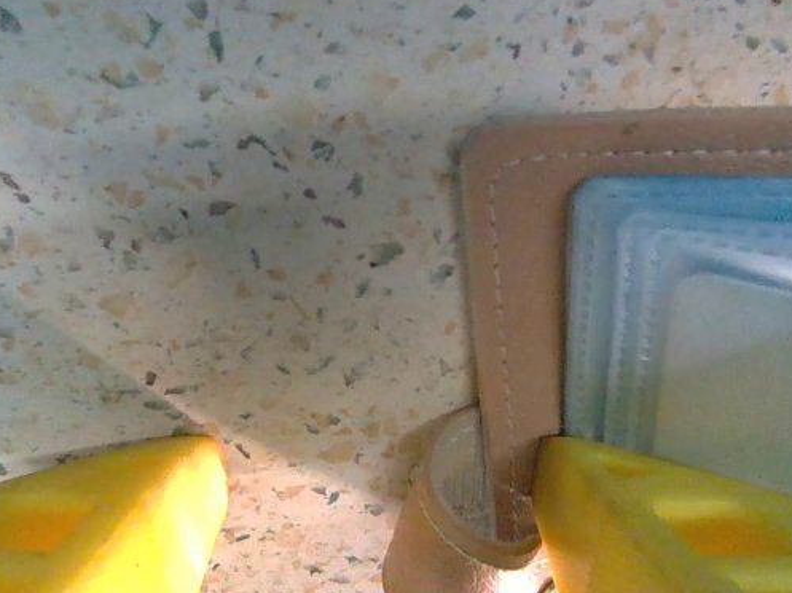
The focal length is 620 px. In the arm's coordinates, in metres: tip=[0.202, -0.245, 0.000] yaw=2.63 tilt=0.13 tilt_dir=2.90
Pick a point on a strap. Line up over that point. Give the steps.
Strap: pixel (448, 569)
Going straight down, the gripper lands at: (376, 463)
Offset right in the image: about 0.009 m
Offset up in the image: about -0.012 m
Image right, in the arm's axes = (cos(yaw), sin(yaw)) = (cos(2.63), sin(2.63)) = (-0.872, 0.490)
Image up, in the arm's axes = (-sin(yaw), cos(yaw)) = (-0.490, -0.872)
Move = offset right * image right + offset up * image up = 0.009 * (-0.872, 0.490) + (-0.012) * (-0.490, -0.872) = (-0.002, 0.015) m
Target = tip + move = (0.202, -0.245) + (-0.002, 0.015) = (0.200, -0.230) m
Distance to move = sqrt((-0.002)^2 + 0.015^2) = 0.015 m
Lined up before the move (within 0.02 m)? 0.015 < 0.02, so yes
